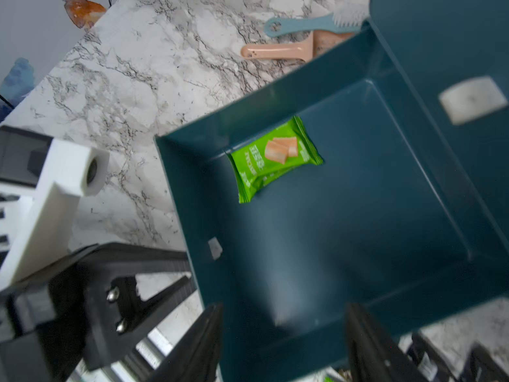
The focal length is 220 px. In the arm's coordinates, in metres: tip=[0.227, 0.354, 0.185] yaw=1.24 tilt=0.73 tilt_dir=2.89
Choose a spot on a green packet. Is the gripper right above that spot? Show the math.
Green packet: at (284, 149)
Where the gripper would land: (287, 288)
Offset right in the image ≈ -0.001 m
Offset up in the image ≈ 0.115 m
Image right, in the arm's axes = (cos(yaw), sin(yaw)) = (cos(1.24), sin(1.24)) = (0.325, 0.946)
Image up, in the arm's axes = (-sin(yaw), cos(yaw)) = (-0.946, 0.325)
Move = offset right × image right + offset up × image up = -0.001 × (0.325, 0.946) + 0.115 × (-0.946, 0.325) = (-0.109, 0.036) m
Goal = tip + move = (0.227, 0.354) + (-0.109, 0.036) = (0.118, 0.390) m
Length of the move = √((-0.109)² + 0.036²) = 0.115 m
Lined up (within 0.02 m)? 0.115 ≥ 0.02, so no
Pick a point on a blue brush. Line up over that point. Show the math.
Blue brush: at (280, 26)
Where the gripper would land: (287, 288)
Offset right in the image ≈ -0.011 m
Offset up in the image ≈ 0.344 m
Image right, in the arm's axes = (cos(yaw), sin(yaw)) = (cos(1.24), sin(1.24)) = (0.325, 0.946)
Image up, in the arm's axes = (-sin(yaw), cos(yaw)) = (-0.946, 0.325)
Move = offset right × image right + offset up × image up = -0.011 × (0.325, 0.946) + 0.344 × (-0.946, 0.325) = (-0.329, 0.101) m
Goal = tip + move = (0.227, 0.354) + (-0.329, 0.101) = (-0.102, 0.455) m
Length of the move = √((-0.329)² + 0.101²) = 0.344 m
Lined up already (within 0.02 m)? 0.344 ≥ 0.02, so no
